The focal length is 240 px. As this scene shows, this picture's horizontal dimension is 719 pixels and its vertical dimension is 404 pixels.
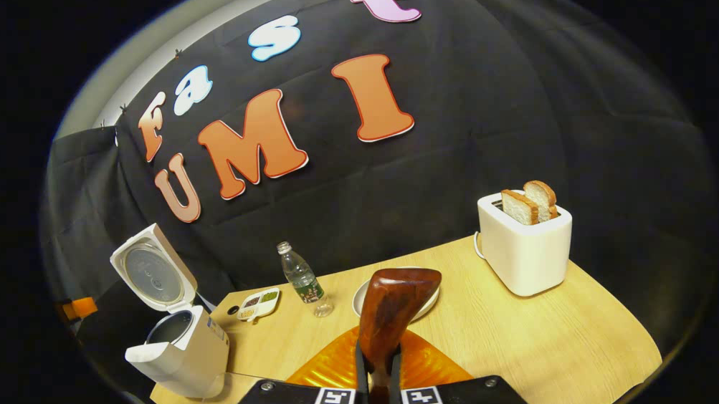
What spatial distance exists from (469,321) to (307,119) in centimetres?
65.7

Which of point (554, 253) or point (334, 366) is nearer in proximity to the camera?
point (334, 366)

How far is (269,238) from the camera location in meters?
0.720

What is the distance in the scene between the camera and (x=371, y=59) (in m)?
0.514

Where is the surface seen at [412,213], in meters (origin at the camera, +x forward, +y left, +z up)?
(0.633, -0.149, -0.037)

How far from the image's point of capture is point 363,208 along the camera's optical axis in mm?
650

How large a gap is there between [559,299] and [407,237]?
1.522 feet

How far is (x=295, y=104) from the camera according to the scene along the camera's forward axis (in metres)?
0.578

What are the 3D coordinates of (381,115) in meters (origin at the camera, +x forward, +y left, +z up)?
(0.563, -0.054, 0.260)

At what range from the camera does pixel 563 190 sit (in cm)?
52.6

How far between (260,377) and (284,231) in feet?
1.646

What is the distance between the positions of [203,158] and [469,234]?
3.014 ft

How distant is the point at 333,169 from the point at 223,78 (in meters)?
0.557

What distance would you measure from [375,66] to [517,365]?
30.61 inches

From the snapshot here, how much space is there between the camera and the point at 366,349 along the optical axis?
0.293 feet

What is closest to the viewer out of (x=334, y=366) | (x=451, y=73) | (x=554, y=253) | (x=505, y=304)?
(x=334, y=366)

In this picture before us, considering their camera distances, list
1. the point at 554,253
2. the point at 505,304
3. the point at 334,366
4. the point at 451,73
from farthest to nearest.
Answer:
the point at 451,73
the point at 505,304
the point at 554,253
the point at 334,366

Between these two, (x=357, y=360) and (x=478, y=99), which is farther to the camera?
(x=478, y=99)

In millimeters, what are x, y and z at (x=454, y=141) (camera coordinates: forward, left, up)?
(556, -250, 189)

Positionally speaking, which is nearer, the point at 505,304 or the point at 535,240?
the point at 535,240

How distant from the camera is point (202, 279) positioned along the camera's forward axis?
0.779 metres

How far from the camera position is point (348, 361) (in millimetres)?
84

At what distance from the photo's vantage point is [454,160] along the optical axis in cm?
57.3
